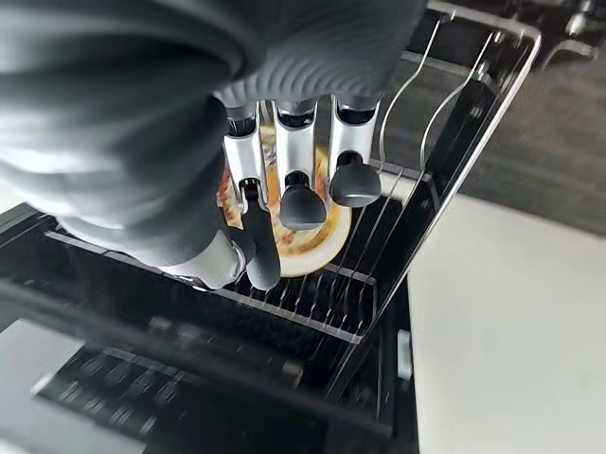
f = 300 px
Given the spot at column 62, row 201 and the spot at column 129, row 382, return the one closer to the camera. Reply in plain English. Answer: Going with the spot at column 62, row 201.
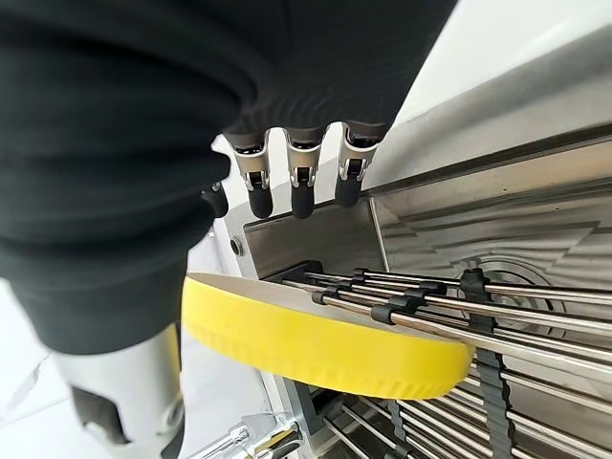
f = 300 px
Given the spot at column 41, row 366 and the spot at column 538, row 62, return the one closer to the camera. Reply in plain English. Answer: Going with the spot at column 538, row 62.
